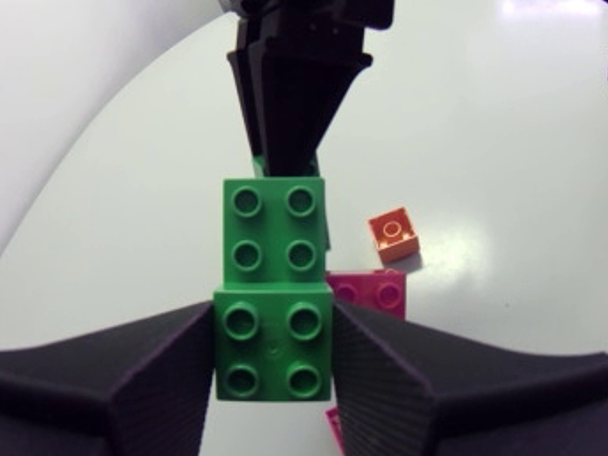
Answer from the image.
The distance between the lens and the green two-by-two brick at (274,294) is 10.4 cm.
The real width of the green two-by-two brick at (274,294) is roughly 3.0 cm.
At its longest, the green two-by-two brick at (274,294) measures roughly 6.6 cm.
